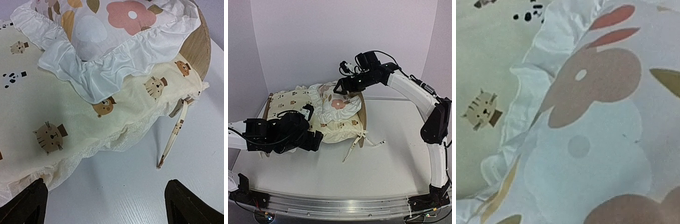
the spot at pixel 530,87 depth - 251 millimetres.
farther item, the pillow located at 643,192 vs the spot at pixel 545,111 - The spot at pixel 545,111.
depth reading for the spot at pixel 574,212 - 131 millimetres.
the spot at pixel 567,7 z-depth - 265 millimetres.
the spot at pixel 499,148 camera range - 236 millimetres.
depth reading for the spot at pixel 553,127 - 159 millimetres.
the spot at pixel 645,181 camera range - 131 millimetres.
